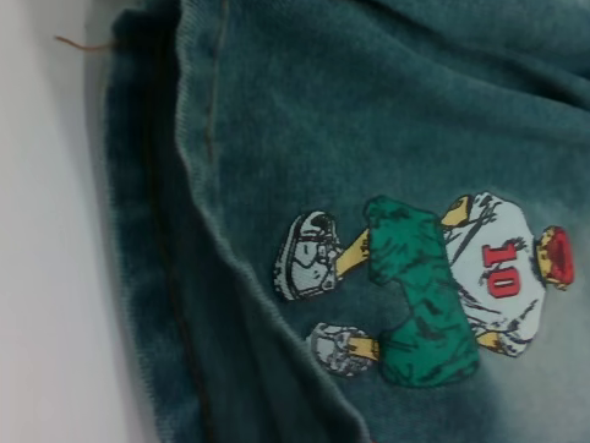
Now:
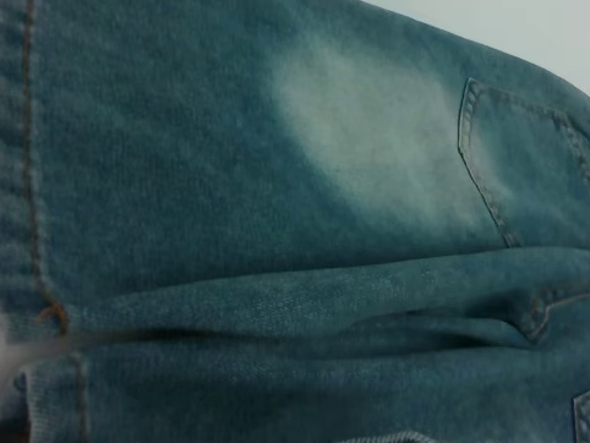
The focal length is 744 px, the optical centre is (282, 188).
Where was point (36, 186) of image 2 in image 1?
out of view
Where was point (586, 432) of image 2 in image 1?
out of view
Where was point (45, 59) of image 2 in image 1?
out of view
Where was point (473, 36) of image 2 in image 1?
out of view
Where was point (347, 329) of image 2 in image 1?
[459, 40]
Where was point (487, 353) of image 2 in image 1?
[582, 113]
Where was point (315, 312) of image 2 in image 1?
[439, 4]
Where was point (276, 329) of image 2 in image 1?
[399, 8]
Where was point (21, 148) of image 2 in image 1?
out of view
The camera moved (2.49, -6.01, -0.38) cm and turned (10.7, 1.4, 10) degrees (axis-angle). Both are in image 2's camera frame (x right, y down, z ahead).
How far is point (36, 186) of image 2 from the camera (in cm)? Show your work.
In image 1: out of view, so can't triangulate
Depth ≈ 22.1 cm
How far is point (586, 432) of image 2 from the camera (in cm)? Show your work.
In image 1: out of view, so can't triangulate
Depth ≈ 34.9 cm
